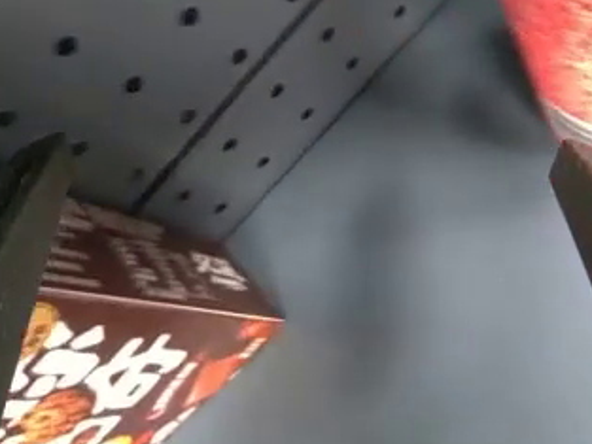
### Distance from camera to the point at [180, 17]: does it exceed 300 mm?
No

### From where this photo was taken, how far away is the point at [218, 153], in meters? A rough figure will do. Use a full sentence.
The camera sees the point at [218, 153] at a depth of 0.23 m.

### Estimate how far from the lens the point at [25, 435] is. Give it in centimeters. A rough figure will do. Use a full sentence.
Looking through the camera, the point at [25, 435] is about 17 cm away.

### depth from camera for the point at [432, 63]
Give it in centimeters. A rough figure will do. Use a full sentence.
The point at [432, 63] appears at a camera distance of 24 cm.

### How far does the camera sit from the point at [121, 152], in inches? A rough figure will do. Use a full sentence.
The distance between the lens and the point at [121, 152] is 8 in.

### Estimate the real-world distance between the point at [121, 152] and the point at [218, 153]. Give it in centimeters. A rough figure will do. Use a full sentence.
The vector from the point at [121, 152] to the point at [218, 153] has a length of 4 cm.

